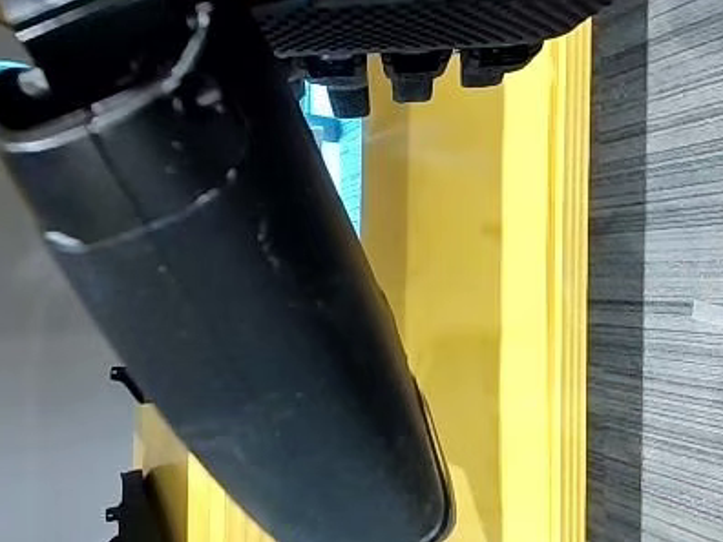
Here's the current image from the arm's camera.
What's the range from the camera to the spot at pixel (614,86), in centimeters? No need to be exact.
72 cm.
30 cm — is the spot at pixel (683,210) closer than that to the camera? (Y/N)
N.
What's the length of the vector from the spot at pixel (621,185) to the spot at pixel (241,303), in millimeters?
740 mm.
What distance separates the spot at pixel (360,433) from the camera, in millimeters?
85 mm.
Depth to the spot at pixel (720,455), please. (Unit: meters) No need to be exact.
0.61 m.
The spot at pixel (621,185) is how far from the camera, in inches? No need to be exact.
28 in.
